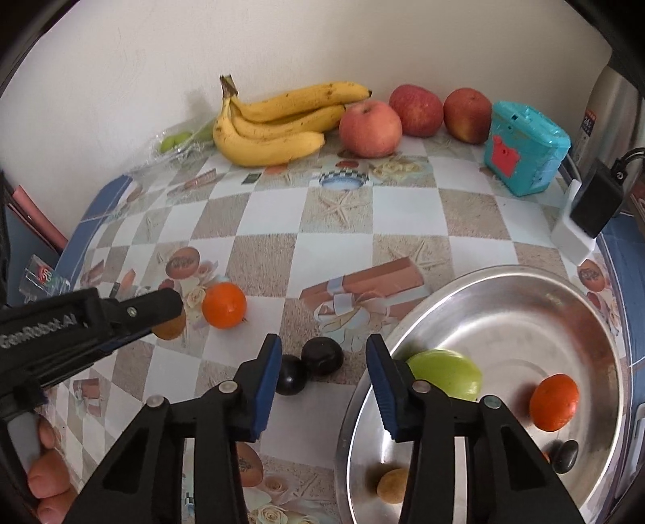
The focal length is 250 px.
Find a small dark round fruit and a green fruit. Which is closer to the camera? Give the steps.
Small dark round fruit: at (321, 355), depth ≈ 14.5 cm
Green fruit: at (448, 370), depth ≈ 11.3 cm
Comparison: 11.3 < 14.5
Closer to the camera: green fruit
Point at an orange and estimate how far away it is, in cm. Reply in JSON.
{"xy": [225, 302], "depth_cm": 17.1}
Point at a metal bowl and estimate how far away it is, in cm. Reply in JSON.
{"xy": [525, 324], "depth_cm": 13.6}
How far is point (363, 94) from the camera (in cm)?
24.6
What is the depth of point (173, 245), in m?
0.25
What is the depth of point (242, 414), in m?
0.07
